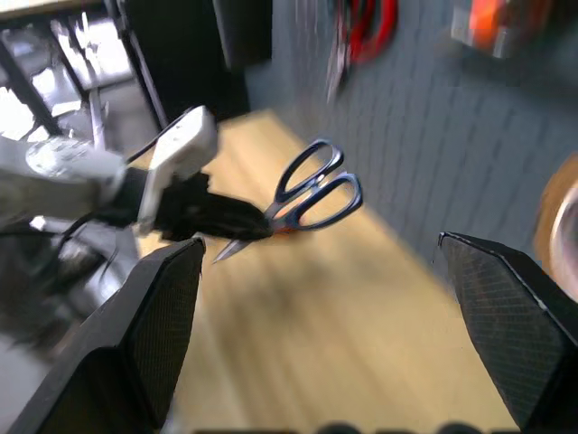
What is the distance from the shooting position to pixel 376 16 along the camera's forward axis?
305mm

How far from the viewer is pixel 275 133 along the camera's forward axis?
64.8 cm

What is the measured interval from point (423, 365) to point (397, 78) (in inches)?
10.34

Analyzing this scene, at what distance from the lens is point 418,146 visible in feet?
1.060

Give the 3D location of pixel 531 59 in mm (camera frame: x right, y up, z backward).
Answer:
(145, 92, -205)

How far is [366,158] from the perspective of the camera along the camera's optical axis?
411mm

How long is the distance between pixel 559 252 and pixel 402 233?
0.194 meters

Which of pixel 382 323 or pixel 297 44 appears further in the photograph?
pixel 297 44

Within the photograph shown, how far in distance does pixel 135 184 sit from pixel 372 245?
275 mm

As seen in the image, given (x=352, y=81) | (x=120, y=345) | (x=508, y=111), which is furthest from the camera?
(x=352, y=81)

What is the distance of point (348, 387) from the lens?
12.62 inches

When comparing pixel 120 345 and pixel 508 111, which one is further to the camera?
pixel 508 111

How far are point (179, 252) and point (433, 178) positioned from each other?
11.20 inches

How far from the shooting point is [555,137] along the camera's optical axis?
21.0cm

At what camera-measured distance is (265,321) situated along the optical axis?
14.78 inches

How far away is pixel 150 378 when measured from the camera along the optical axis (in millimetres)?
69

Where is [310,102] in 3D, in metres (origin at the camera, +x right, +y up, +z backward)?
(0.037, 0.158, -0.489)

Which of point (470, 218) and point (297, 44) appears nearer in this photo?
point (470, 218)

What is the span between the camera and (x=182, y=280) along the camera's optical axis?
0.290 feet

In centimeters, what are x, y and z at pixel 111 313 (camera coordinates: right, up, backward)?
(-3.3, -1.8, -6.7)

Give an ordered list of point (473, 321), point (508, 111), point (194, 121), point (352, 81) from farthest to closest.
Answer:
point (352, 81) → point (194, 121) → point (508, 111) → point (473, 321)

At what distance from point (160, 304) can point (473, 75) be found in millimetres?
260

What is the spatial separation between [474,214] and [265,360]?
231 millimetres
